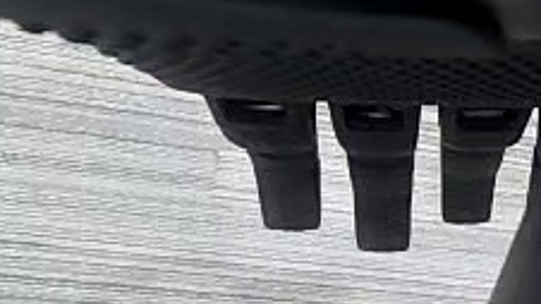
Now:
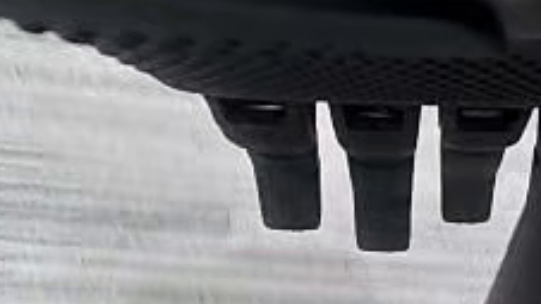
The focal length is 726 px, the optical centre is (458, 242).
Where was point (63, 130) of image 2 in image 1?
[47, 218]
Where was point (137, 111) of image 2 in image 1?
[124, 199]
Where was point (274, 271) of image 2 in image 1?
out of view
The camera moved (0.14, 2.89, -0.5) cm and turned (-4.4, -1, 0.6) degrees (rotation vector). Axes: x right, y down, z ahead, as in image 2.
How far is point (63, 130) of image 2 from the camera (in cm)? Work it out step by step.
In image 1: (47, 218)
Lens distortion: small
Without the rotation = (47, 218) rotated by (4.4, 1, -0.6) degrees = (61, 167)
Parallax in y = 167 - 130 = 37 px
Pixels from centre = 167 - 242 = -75 px
Depth = (focal length * move down - pixels from centre * move ahead) / parallax = (726 * 2.89 - (-75) * (-0.5)) / 37 = (2098.14 - 37.5) / 37 = 2060.64 / 37 = 55.7 cm
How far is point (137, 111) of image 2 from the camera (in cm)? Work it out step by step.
In image 1: (124, 199)
Lens distortion: small
Without the rotation = (124, 199) rotated by (4.4, 1, -0.6) degrees = (136, 147)
Parallax in y = 147 - 111 = 36 px
Pixels from centre = 147 - 242 = -95 px
Depth = (focal length * move down - pixels from centre * move ahead) / parallax = (726 * 2.89 - (-95) * (-0.5)) / 36 = (2098.14 - 47.5) / 36 = 2050.64 / 36 = 57.0 cm
